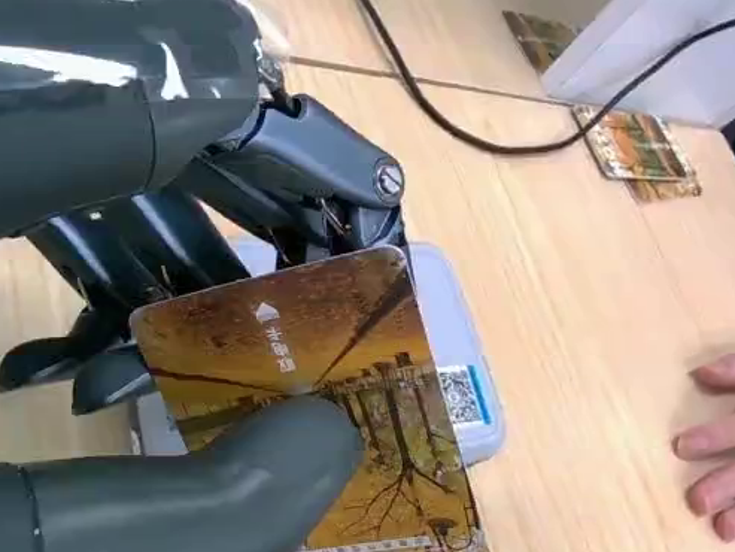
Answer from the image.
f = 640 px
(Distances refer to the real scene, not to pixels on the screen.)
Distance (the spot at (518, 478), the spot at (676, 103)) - 0.32 meters
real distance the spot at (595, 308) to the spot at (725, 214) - 0.18 meters
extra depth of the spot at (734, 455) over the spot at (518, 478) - 0.06 meters
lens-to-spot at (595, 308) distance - 0.33 meters
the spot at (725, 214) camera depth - 0.45 meters
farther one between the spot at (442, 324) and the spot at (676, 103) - The spot at (676, 103)
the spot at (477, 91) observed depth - 0.38 meters
